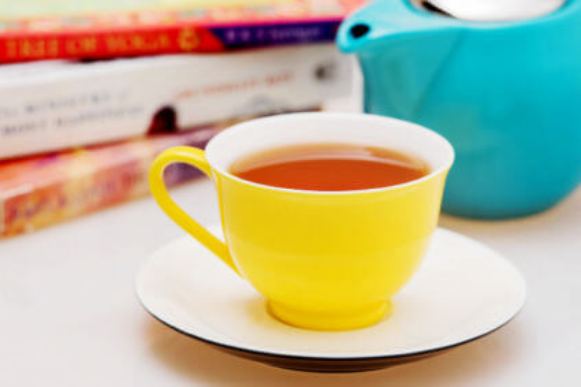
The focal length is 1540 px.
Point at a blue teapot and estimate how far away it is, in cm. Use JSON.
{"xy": [503, 86], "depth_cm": 73.1}
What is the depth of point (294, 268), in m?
0.61
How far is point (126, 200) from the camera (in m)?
0.81
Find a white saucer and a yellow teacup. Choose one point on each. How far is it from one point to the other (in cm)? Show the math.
White saucer: pixel (402, 337), depth ≈ 62.6 cm
Yellow teacup: pixel (317, 226), depth ≈ 59.9 cm
Offset in the image plane ≈ 5.8 cm
Depth offset = 62.6 − 59.9 = 2.7 cm
Distance = √(offset in the image plane² + depth offset²) = √(5.8² + 2.7²) = 6.4 cm
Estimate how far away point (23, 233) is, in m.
0.76
